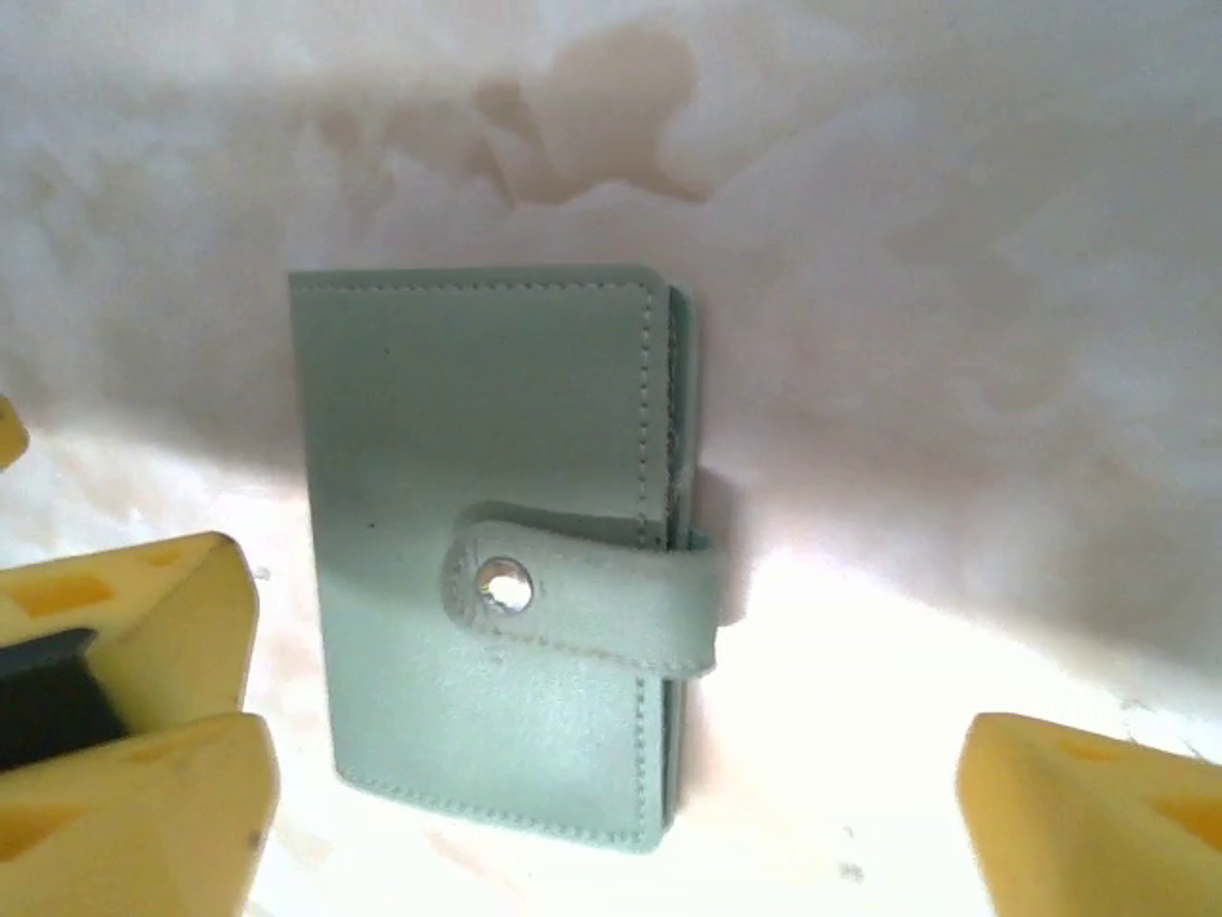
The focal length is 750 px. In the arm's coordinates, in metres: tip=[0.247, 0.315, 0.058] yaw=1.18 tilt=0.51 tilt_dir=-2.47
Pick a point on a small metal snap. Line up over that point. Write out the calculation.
Small metal snap: at (506, 587)
Where the gripper would land: (698, 650)
Offset right in the image ≈ -0.030 m
Offset up in the image ≈ 0.008 m
Image right, in the arm's axes = (cos(yaw), sin(yaw)) = (cos(1.18), sin(1.18)) = (0.381, 0.925)
Image up, in the arm's axes = (-sin(yaw), cos(yaw)) = (-0.925, 0.381)
Move = offset right × image right + offset up × image up = -0.030 × (0.381, 0.925) + 0.008 × (-0.925, 0.381) = (-0.019, -0.025) m
Goal = tip + move = (0.247, 0.315) + (-0.019, -0.025) = (0.228, 0.290) m
Length of the move = √((-0.019)² + (-0.025)²) = 0.031 m
Lined up to begin with (within 0.02 m)? 0.031 ≥ 0.02, so no
